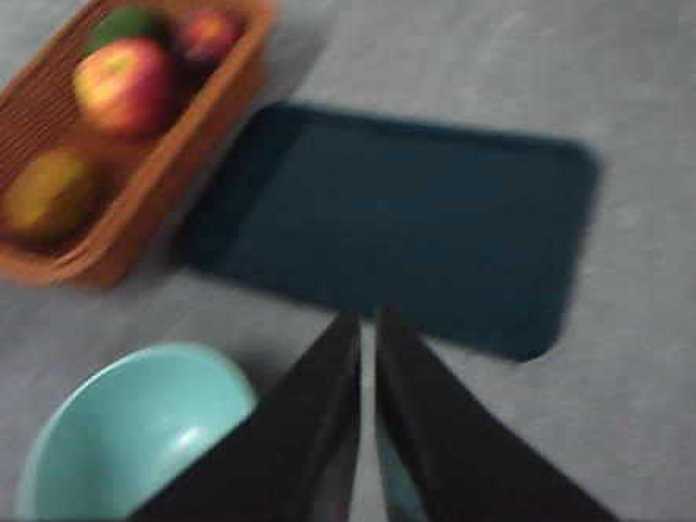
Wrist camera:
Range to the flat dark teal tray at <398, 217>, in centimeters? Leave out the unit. 46.9
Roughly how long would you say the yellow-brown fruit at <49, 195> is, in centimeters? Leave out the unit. 7.5
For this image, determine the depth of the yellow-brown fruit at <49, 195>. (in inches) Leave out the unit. 19.2
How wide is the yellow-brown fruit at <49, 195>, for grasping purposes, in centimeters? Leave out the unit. 5.3
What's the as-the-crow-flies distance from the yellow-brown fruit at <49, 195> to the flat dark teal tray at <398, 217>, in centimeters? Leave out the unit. 24.0
